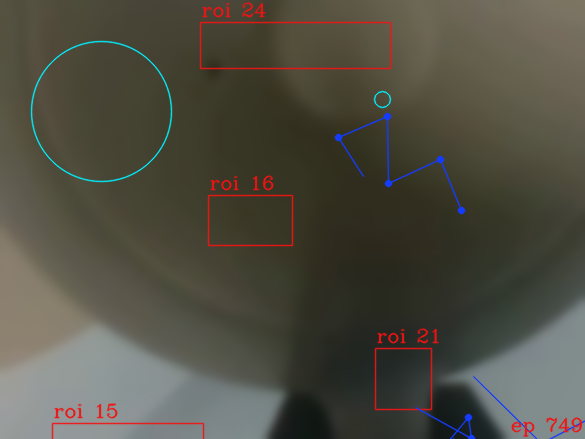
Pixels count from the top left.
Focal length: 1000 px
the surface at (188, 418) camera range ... 65.1 cm.
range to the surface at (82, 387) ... 51.3 cm.
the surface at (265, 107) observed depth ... 15.9 cm.
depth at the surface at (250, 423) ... 62.6 cm.
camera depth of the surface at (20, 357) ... 41.1 cm.
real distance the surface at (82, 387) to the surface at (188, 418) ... 15.0 cm.
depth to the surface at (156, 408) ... 64.5 cm.
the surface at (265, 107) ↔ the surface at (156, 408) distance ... 51.1 cm.
